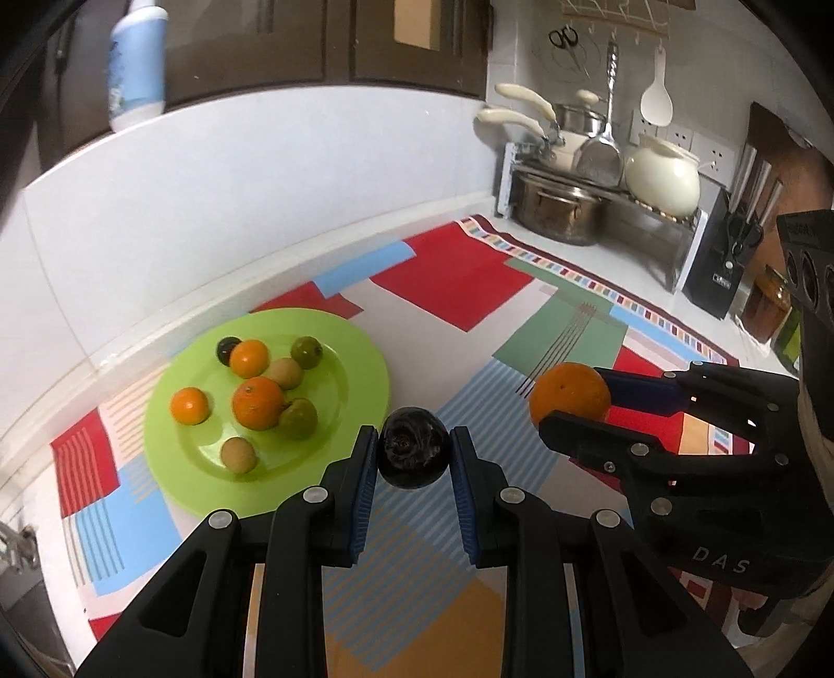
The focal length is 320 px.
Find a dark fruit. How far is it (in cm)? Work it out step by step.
Position in the image: (414, 453)
Opposite edges: (414, 406), (414, 489)
Size in pixels = 489 − 406 = 83 px
True size ≈ 3.0 cm
Distance from the camera = focal length × true size ÷ size in pixels = 320 × 3.0 ÷ 83 = 11.6 cm
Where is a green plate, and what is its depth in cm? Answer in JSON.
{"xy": [299, 476], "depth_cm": 18.8}
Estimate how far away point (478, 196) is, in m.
0.563
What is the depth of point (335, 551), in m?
0.064
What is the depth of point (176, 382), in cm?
23.5
